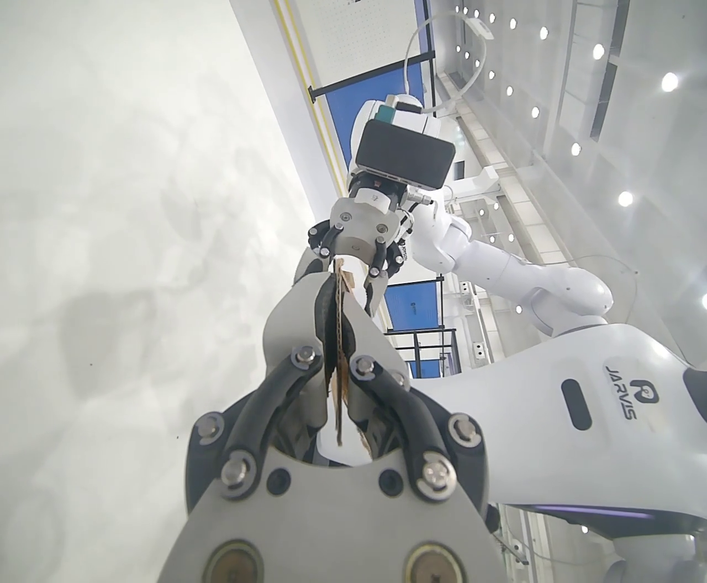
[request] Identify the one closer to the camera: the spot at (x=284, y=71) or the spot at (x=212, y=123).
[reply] the spot at (x=212, y=123)
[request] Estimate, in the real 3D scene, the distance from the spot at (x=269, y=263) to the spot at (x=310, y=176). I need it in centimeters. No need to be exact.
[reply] 217 centimetres
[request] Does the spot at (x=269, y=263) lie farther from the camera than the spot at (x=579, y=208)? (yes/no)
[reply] no
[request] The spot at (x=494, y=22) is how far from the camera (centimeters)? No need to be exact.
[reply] 469 centimetres
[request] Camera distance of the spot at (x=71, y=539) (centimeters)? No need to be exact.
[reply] 16 centimetres
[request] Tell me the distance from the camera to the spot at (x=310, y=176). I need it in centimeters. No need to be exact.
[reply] 239 centimetres
